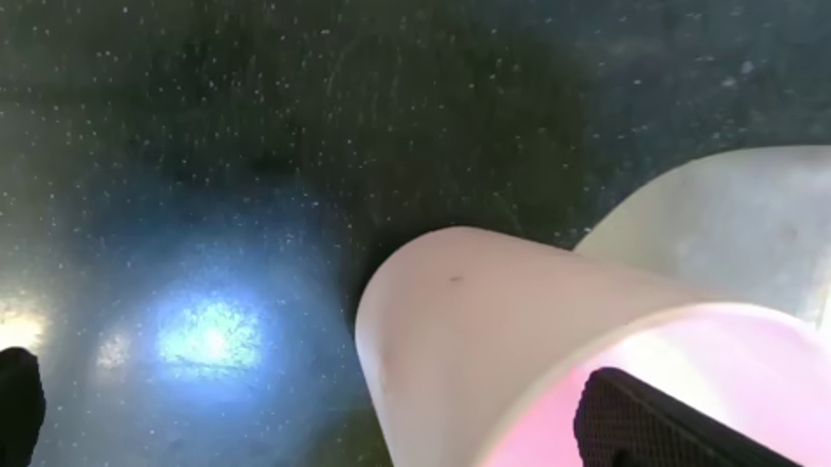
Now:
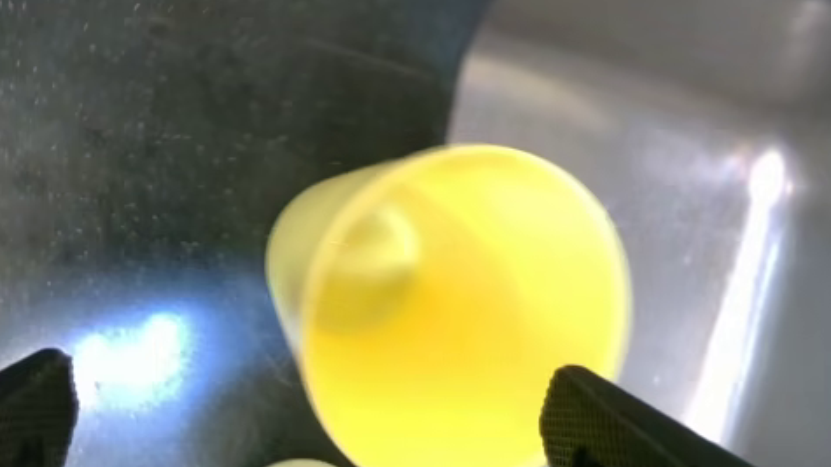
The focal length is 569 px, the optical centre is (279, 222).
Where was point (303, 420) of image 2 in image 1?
out of view
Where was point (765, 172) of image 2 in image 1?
out of view
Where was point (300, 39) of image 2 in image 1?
[310, 411]
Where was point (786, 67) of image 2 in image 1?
out of view
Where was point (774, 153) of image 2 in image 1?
out of view
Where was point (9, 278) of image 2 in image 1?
out of view
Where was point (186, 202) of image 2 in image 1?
out of view
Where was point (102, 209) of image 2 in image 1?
out of view
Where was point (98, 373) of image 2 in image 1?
out of view
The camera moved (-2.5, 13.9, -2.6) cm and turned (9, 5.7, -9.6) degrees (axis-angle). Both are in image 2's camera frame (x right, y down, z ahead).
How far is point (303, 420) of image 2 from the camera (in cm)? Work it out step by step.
Match in image 1: out of view, so can't triangulate
Depth by eye ≈ 19.9 cm
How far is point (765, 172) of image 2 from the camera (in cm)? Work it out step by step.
Match in image 1: out of view, so can't triangulate
Depth by eye ≈ 25.9 cm
